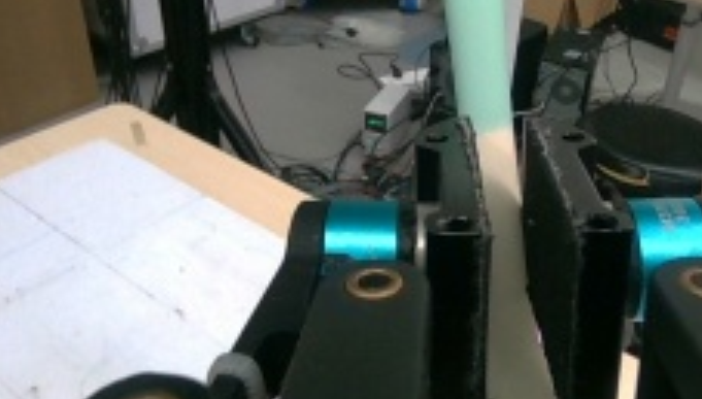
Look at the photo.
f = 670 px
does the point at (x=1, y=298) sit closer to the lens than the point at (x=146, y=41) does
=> Yes.
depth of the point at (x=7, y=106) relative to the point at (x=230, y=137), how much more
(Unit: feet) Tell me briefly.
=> 1.1 feet farther.
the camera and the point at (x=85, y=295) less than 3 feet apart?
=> Yes.
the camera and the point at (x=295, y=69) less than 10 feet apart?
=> Yes.
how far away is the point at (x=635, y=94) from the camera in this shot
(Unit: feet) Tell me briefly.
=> Somewhere near 8.0 feet.
